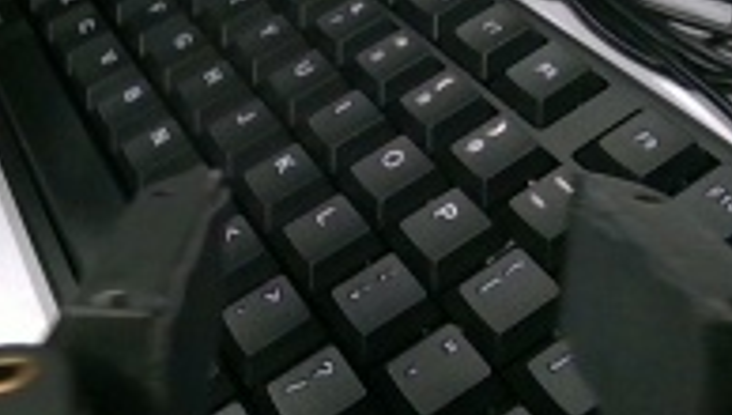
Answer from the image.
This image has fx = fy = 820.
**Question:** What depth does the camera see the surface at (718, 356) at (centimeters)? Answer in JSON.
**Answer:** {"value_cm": 7.2}

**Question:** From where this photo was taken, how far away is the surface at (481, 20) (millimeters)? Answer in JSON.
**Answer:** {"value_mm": 191}

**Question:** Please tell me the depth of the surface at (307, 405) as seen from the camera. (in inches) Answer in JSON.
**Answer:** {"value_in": 5.6}

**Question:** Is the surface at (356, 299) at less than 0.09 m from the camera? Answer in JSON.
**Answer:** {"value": false}

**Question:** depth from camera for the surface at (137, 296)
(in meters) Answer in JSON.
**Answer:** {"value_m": 0.071}

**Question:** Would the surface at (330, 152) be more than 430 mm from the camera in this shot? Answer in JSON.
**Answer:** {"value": false}

